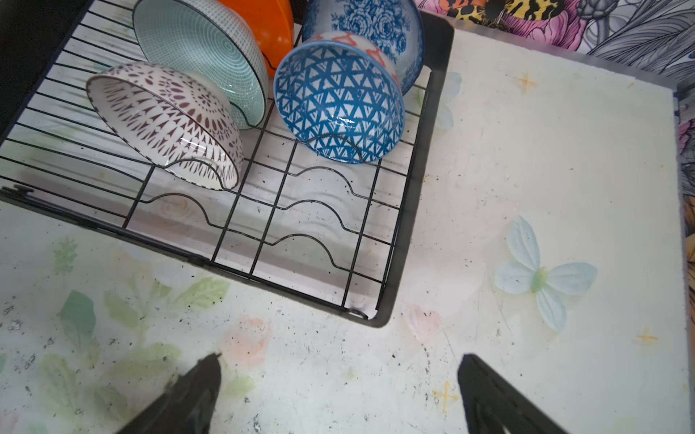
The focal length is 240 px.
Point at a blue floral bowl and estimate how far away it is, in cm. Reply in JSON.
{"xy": [338, 100], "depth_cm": 25.4}
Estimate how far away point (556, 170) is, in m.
0.293
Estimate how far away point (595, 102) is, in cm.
31.6
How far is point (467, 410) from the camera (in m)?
0.091
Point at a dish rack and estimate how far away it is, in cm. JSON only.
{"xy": [307, 232], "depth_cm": 25.4}
